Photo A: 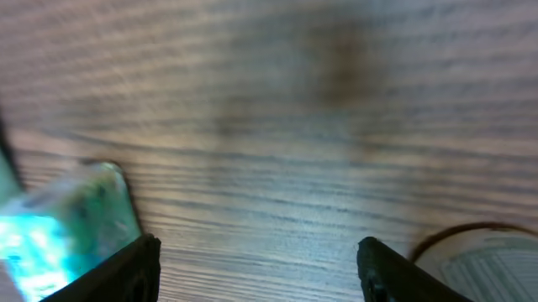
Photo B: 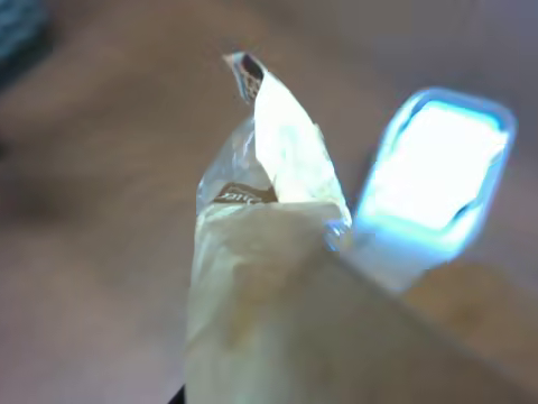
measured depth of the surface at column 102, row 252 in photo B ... 36.4 centimetres
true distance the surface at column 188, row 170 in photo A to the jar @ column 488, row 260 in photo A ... 13.5 centimetres
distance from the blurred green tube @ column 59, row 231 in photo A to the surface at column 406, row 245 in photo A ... 15.1 centimetres
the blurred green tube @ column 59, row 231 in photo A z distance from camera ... 10.6 centimetres
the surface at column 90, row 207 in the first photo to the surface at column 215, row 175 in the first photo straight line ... 5.7 centimetres
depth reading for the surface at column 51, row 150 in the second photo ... 41.6 centimetres
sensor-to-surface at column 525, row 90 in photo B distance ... 31.2 centimetres
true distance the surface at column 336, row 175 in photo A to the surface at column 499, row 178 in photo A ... 6.5 centimetres
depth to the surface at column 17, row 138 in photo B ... 42.3 centimetres
